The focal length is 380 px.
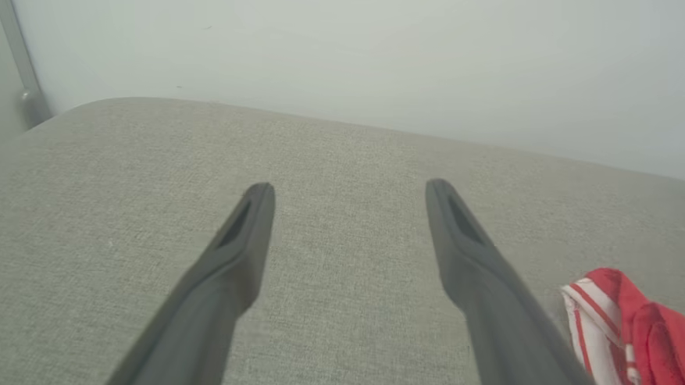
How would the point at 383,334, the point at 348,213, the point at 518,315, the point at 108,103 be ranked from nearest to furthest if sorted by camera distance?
the point at 518,315 < the point at 383,334 < the point at 348,213 < the point at 108,103

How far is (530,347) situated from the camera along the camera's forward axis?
61 mm

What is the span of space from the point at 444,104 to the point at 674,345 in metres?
0.494

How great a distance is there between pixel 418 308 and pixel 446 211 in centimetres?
17.7

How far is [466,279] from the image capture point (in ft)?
0.254

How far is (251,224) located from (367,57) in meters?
0.567

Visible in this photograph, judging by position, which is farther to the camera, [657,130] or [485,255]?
[657,130]

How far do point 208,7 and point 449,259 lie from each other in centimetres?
64.7

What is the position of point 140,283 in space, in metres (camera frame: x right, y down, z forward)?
(-0.127, 0.057, 0.252)

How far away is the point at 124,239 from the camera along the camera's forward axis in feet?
0.923

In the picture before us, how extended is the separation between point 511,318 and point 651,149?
0.756 metres

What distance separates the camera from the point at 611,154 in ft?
2.085

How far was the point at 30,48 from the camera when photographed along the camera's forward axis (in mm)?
700

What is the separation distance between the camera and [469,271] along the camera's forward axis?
7.7 cm

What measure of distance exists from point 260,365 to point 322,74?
509mm

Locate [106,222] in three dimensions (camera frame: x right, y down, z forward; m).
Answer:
(-0.174, 0.021, 0.293)

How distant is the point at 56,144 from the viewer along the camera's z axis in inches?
15.21

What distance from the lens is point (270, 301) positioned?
9.72 inches

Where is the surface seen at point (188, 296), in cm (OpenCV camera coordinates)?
(-2.8, 1.9, 7.2)

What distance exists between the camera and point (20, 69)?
27.45 inches

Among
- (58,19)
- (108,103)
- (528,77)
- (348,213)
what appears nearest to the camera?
(348,213)

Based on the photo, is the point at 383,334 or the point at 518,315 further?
the point at 383,334

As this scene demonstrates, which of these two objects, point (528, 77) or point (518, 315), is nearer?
point (518, 315)
